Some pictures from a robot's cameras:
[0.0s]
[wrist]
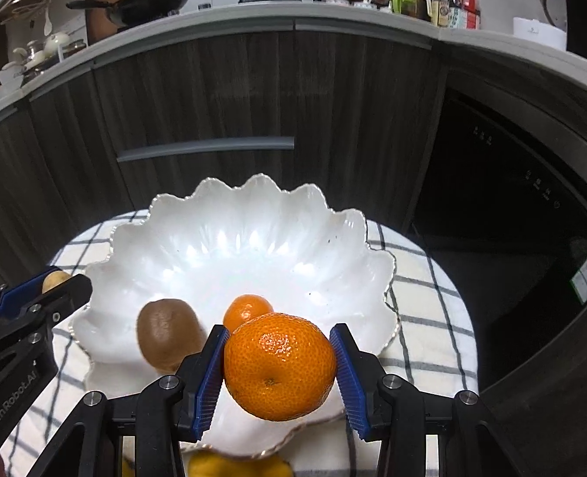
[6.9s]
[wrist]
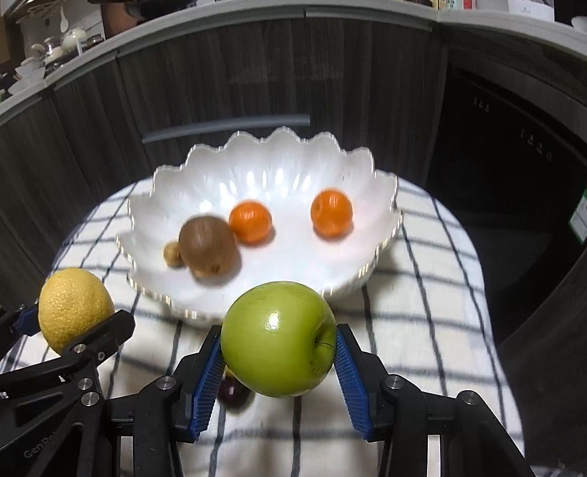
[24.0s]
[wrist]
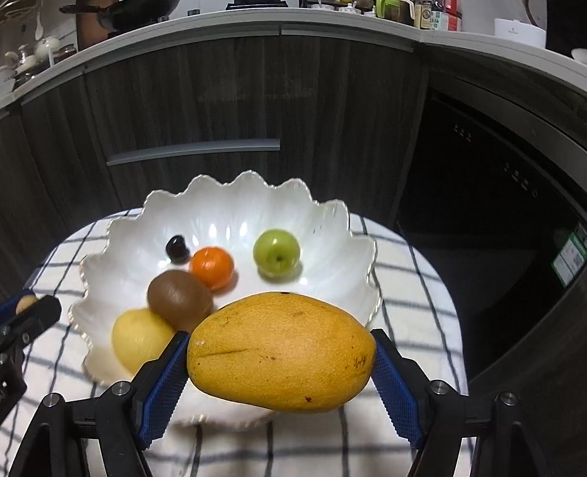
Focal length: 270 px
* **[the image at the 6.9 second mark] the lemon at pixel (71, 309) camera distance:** 10.4 cm.
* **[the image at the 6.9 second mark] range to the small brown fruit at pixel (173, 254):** 25.0 cm.
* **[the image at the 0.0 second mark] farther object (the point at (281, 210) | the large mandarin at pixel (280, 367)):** The point at (281, 210).
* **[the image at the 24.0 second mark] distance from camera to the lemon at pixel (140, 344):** 16.3 cm.
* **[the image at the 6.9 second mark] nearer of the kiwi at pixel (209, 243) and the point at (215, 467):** The point at (215, 467).
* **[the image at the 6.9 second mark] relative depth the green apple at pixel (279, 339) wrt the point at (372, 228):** -17.1 cm.
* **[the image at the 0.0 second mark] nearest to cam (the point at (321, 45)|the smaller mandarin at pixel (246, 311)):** The smaller mandarin at pixel (246, 311).
